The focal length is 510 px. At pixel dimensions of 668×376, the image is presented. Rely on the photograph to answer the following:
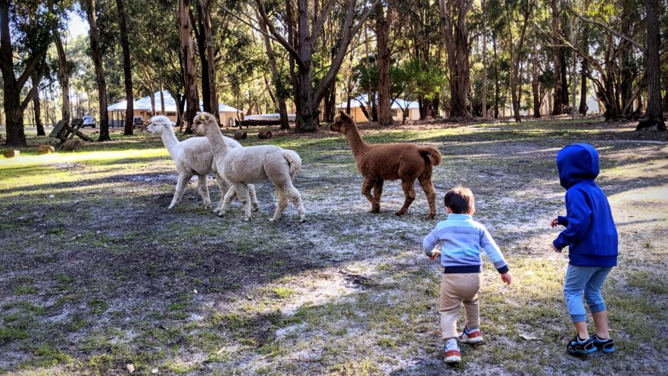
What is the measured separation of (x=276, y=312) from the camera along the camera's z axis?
4.27 metres

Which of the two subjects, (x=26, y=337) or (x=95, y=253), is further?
(x=95, y=253)

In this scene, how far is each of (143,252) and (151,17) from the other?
3799 centimetres

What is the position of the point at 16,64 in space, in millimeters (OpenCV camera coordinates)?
(-14216, -5540, 22269)

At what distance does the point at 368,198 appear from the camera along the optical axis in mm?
7860

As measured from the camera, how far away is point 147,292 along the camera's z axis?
4763mm

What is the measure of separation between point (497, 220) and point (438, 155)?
126 centimetres

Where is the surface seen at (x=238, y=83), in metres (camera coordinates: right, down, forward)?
(-9.29, -10.16, 49.02)

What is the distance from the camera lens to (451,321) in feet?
11.4

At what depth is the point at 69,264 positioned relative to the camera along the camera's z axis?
18.5ft

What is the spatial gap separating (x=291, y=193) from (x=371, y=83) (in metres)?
30.1

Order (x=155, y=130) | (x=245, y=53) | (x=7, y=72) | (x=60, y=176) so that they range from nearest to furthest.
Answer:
1. (x=155, y=130)
2. (x=60, y=176)
3. (x=7, y=72)
4. (x=245, y=53)

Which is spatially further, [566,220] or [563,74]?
[563,74]

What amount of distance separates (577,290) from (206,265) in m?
3.64

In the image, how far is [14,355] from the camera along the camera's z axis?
11.7ft

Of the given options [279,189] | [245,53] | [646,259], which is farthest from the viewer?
[245,53]

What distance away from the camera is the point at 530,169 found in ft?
39.2

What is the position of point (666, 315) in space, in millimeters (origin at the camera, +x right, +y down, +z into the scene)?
(2533, 973, 4014)

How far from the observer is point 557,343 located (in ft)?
12.0

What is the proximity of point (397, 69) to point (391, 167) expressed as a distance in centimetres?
2920

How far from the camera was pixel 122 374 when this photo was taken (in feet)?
10.8

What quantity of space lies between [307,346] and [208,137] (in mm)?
4870

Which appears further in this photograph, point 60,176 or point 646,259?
point 60,176
